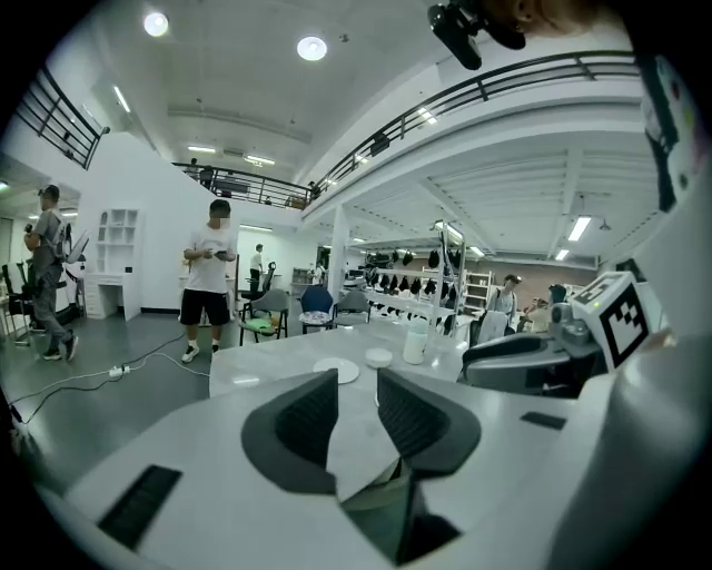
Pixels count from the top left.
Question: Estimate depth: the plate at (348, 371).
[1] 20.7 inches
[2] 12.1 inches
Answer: 1

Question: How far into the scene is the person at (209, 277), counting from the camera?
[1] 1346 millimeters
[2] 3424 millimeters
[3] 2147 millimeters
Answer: 1

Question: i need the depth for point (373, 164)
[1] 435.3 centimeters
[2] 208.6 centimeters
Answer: 2

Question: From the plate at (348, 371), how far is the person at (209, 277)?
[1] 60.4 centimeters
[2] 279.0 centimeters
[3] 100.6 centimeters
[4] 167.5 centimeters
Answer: 4

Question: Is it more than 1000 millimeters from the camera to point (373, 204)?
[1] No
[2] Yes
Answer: 2

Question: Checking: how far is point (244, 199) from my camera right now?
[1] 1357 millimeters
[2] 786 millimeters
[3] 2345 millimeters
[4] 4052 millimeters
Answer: 4

